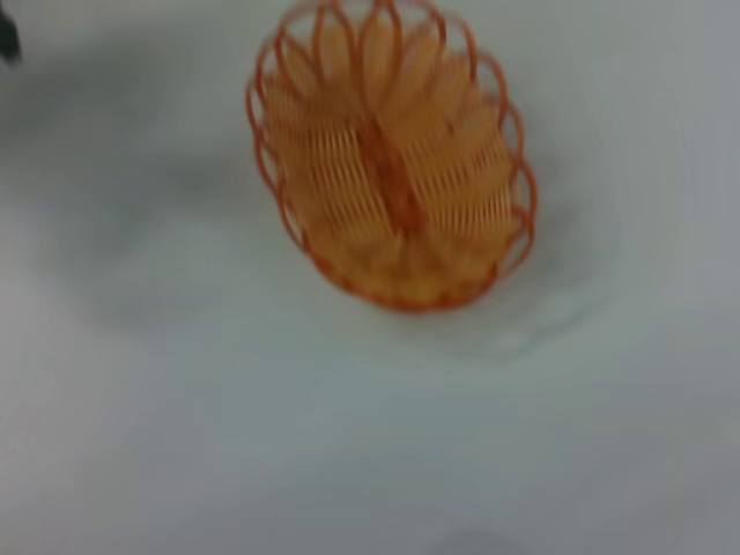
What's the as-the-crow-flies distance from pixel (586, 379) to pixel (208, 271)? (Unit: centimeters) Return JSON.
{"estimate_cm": 19.4}
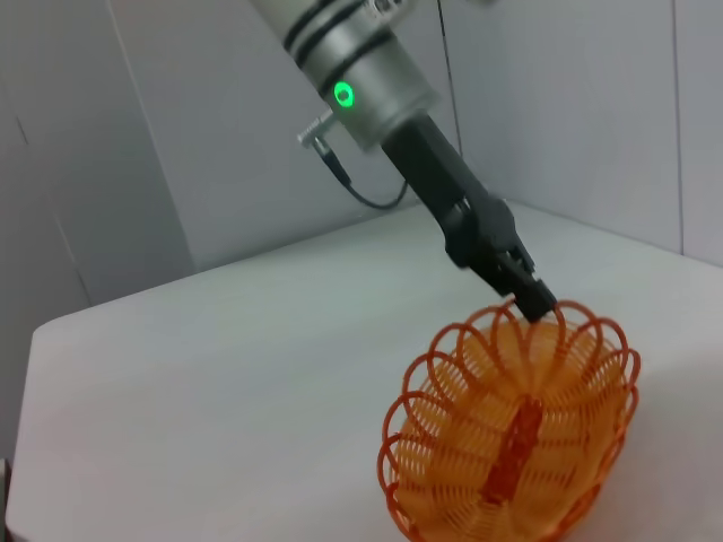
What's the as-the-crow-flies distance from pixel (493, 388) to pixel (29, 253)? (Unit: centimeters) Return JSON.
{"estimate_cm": 93.7}
